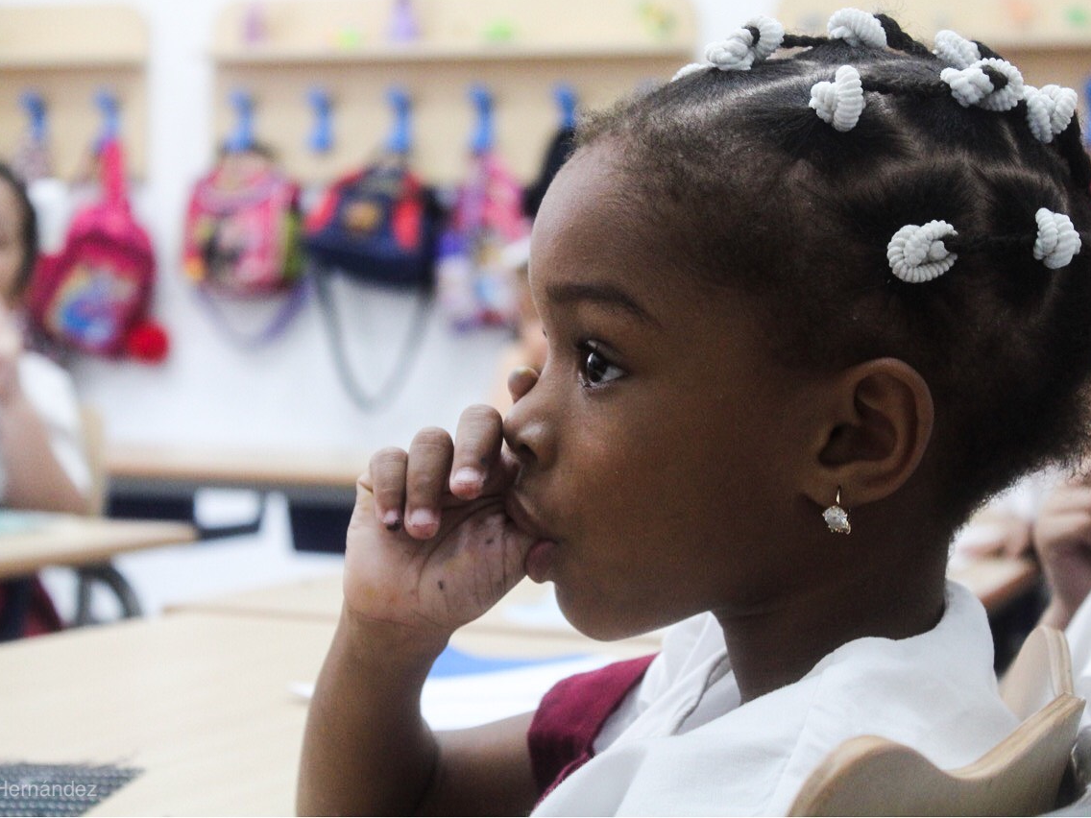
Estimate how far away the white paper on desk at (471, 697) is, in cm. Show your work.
Edge pixels: (292, 693), (613, 660)
True span ≈ 24.6 cm
Span in the image = √((613 - 292)² + (693 - 660)²) = 323 px
Focal length ≈ 1380 px
Depth = focal length × true span / span in the image = 1380 × 24.6 / 323 = 105.1 cm
